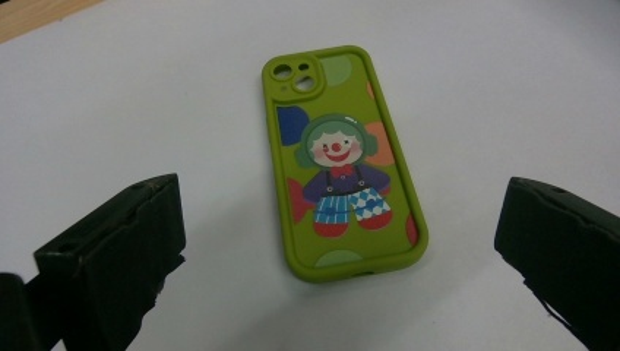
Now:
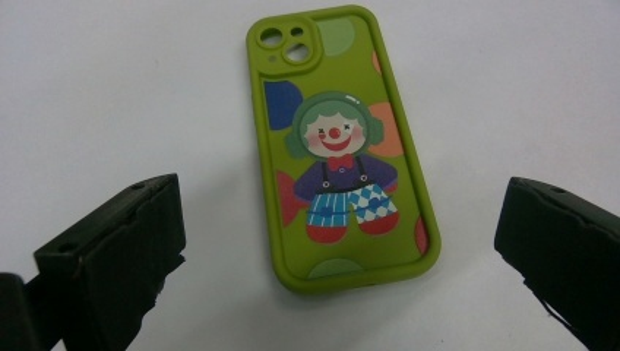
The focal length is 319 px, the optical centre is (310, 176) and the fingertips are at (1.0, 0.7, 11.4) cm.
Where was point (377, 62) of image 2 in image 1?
[371, 90]
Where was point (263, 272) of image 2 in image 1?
[276, 265]
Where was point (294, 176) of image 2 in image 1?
[303, 182]
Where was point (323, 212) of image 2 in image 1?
[328, 212]
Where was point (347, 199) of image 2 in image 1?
[348, 201]
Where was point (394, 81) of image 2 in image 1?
[385, 105]
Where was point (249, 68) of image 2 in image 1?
[264, 96]
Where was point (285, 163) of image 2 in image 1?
[295, 172]
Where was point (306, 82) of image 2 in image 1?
[312, 107]
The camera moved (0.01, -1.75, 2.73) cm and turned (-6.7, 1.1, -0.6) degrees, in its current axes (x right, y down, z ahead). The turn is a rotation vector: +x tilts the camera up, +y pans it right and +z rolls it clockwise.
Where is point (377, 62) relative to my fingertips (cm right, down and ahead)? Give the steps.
In image 1: (371, 90)
Lens distortion: small, but there's too little parallax to triangulate reliably
Depth by eye ≈ 17.1 cm
Right of the camera = (x - centre x) * depth / focal length = (377 - 310) * 17.1 / 319 = 3.6 cm
Down from the camera = (y - centre y) * depth / focal length = (62 - 176) * 17.1 / 319 = -6.1 cm
From the fingertips = (right, down, depth) - fingertips = (3.6, -6.1, 17.1) - (1.0, 0.7, 11.4) = (2.6, -6.8, 5.7) cm
Would closing now pinch that exact spot? no
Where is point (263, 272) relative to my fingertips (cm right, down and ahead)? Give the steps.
In image 1: (276, 265)
Lens distortion: small
With the camera's turn undone = (276, 265) rotated by (6.7, -1.1, 0.6) degrees = (270, 226)
Disparity in y = 226 - 272 = -46 px
Pixels from centre = 226 - 176 = 50 px
Depth = (focal length * move down - pixels from centre * move ahead) / disparity = (319 * (-1.75) - 50 * 2.73) / (-46) = (-558.25 - 136.5) / (-46) = -694.75 / (-46) = 15.1 cm
Right of the camera = (x - centre x) * depth / focal length = (263 - 310) * 15.1 / 319 = -2.2 cm
Down from the camera = (y - centre y) * depth / focal length = (272 - 176) * 15.1 / 319 = 4.5 cm
From the fingertips = (right, down, depth) - fingertips = (-2.2, 4.5, 15.1) - (1.0, 0.7, 11.4) = (-3.2, 3.8, 3.7) cm
Would closing now pinch that exact spot? no
